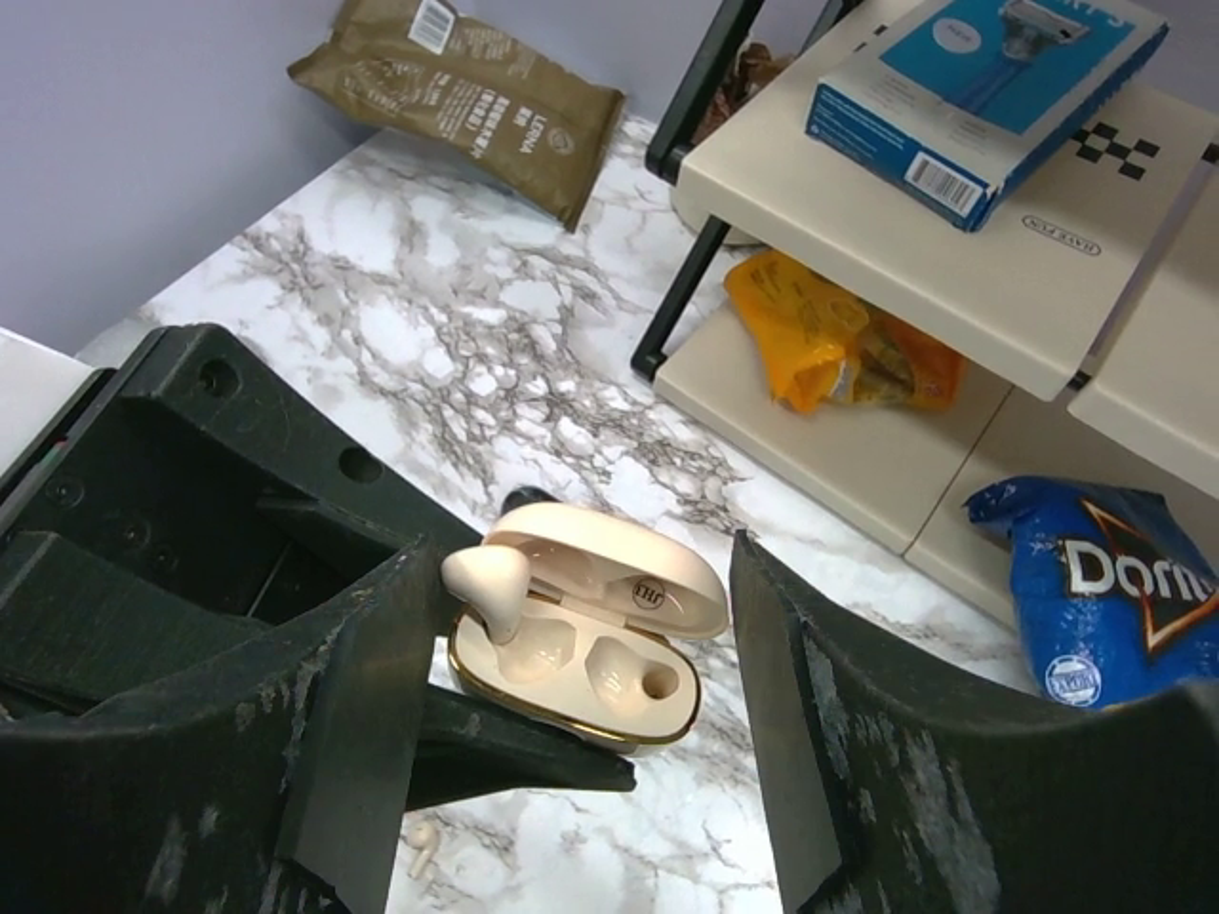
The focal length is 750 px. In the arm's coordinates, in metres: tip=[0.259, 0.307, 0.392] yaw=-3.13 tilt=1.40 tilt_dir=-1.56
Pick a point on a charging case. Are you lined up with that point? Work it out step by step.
Charging case: pixel (591, 665)
Where the gripper would land, going straight down: (584, 559)
Gap right in the image ≈ 0.001 m
Gap up in the image ≈ -0.017 m
Image right, in the arm's axes = (cos(yaw), sin(yaw)) = (cos(-3.13), sin(-3.13)) = (-1.000, -0.012)
Image up, in the arm's axes = (-sin(yaw), cos(yaw)) = (0.012, -1.000)
Move = gap right · image right + gap up · image up = 0.001 · (-1.000, -0.012) + (-0.017) · (0.012, -1.000) = (-0.001, 0.017) m
New position = tip + move = (0.259, 0.307) + (-0.001, 0.017) = (0.258, 0.324) m
Distance to move = √((-0.001)² + 0.017²) = 0.017 m
Lined up (within 0.02 m)? 0.017 < 0.02, so yes
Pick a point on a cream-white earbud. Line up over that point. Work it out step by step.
Cream-white earbud: pixel (484, 576)
Where the gripper would land, going straight down: (584, 559)
Gap right in the image ≈ -0.019 m
Gap up in the image ≈ -0.004 m
Image right, in the arm's axes = (cos(yaw), sin(yaw)) = (cos(-3.13), sin(-3.13)) = (-1.000, -0.012)
Image up, in the arm's axes = (-sin(yaw), cos(yaw)) = (0.012, -1.000)
Move = gap right · image right + gap up · image up = -0.019 · (-1.000, -0.012) + (-0.004) · (0.012, -1.000) = (0.019, 0.004) m
New position = tip + move = (0.259, 0.307) + (0.019, 0.004) = (0.278, 0.311) m
Distance to move = √(0.019² + 0.004²) = 0.019 m
Lined up before moving (within 0.02 m)? 0.019 < 0.02, so yes
